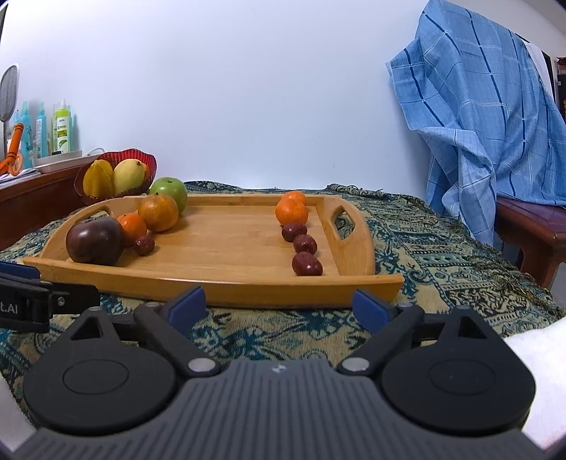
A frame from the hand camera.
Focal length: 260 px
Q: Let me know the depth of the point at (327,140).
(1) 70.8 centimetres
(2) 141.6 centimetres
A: (1) 70.8 centimetres
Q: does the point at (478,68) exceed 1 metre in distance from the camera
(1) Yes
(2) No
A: (2) No
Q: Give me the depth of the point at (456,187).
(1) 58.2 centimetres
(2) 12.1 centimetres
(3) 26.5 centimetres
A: (1) 58.2 centimetres
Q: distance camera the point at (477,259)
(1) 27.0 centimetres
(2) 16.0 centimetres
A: (1) 27.0 centimetres
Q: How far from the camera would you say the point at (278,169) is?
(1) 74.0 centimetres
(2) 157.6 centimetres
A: (1) 74.0 centimetres
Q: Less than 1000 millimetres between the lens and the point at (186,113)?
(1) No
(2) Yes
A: (2) Yes
